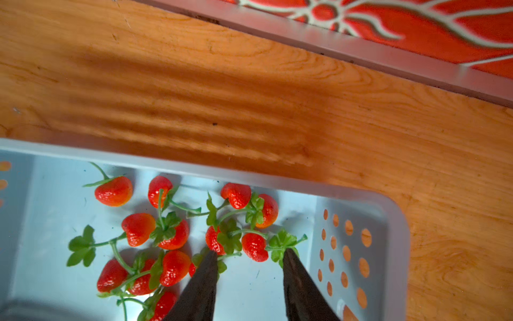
- Please tell me how far I should go up or down in the end effector's frame to center on the container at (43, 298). Roughly is fine.
- down by 97 mm
- Is the target, the small red green-capped strawberry at (236, 193), left or right of where the fingers are?
- left
- How far must the arm move sideways so the gripper is aligned with the container? Roughly is fine.
- left by 195 mm
- How far must the arm move sideways so the gripper is aligned with the carried berry at (253, 242)? Roughly is fine.
- right by 1 mm
